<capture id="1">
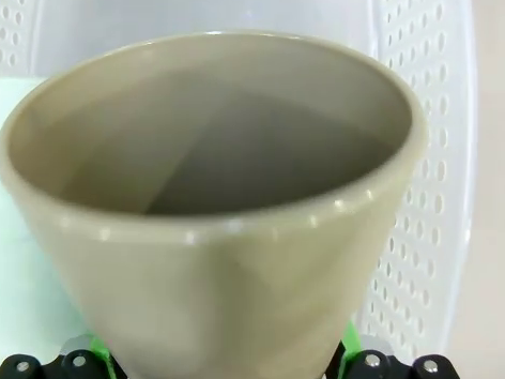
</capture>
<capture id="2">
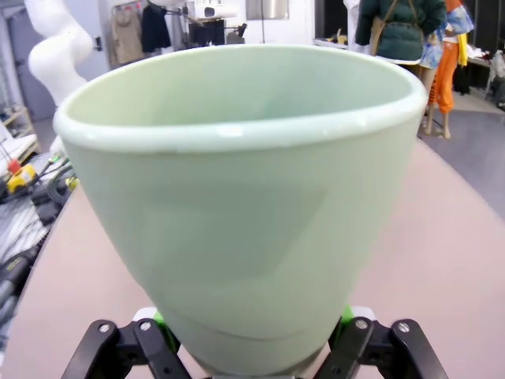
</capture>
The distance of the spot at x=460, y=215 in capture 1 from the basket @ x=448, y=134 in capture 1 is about 3 cm.
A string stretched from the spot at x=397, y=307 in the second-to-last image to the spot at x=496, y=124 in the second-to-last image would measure 13 cm.
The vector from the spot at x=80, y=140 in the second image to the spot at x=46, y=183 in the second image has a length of 79 cm.
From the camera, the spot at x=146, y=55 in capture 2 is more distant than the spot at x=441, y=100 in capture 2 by 112 cm.
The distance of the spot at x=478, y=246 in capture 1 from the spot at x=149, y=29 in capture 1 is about 23 cm.
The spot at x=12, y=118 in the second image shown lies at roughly 209 cm from the camera.
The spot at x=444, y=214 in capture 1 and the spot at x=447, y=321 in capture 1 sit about 4 cm from each other.
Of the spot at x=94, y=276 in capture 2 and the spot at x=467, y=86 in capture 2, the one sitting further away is the spot at x=467, y=86 in capture 2.
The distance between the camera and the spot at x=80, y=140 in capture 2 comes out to 4 cm.
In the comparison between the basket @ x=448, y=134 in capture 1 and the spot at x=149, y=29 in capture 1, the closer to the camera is the basket @ x=448, y=134 in capture 1.
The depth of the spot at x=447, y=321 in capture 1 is 12 cm.
